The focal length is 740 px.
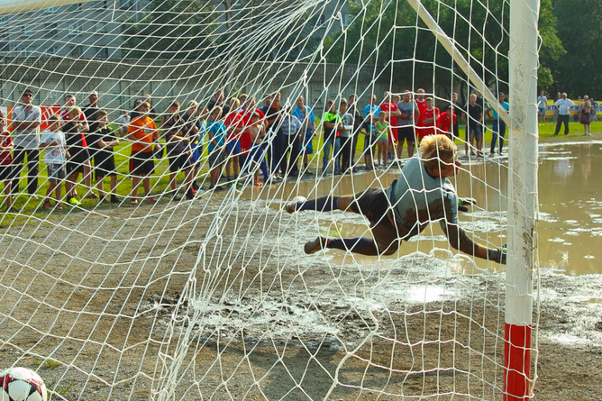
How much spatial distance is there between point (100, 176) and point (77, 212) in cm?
74

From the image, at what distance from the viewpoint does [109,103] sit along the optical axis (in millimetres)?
11058

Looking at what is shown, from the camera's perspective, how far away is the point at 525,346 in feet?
11.9

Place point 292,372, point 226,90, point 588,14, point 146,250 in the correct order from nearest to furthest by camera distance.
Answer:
point 292,372 < point 146,250 < point 226,90 < point 588,14

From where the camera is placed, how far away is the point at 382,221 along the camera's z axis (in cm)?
552

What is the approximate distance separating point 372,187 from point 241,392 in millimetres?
2016

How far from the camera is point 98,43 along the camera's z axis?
7.10 metres

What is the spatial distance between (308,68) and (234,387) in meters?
1.96

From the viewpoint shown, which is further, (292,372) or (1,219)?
(1,219)

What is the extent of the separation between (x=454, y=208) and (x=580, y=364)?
1.34 m

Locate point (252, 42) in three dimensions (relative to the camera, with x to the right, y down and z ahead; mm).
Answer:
(-339, -1133, 5458)

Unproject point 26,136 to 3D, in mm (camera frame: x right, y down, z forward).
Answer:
(-3238, -743, 9121)

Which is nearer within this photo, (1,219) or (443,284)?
(443,284)

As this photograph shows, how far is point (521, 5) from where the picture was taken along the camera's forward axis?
3528mm

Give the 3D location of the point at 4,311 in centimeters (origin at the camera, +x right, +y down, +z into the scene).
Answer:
(-237, 90, 609)

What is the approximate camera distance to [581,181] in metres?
14.1

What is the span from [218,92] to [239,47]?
2.52 m

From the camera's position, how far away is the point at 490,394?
13.9 feet

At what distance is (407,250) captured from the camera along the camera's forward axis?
8.30 m

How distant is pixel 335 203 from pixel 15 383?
2.41 metres

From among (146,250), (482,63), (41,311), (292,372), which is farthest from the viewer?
(146,250)

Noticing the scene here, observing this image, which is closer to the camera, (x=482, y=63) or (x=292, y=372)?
(x=482, y=63)

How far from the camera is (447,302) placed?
6.02m
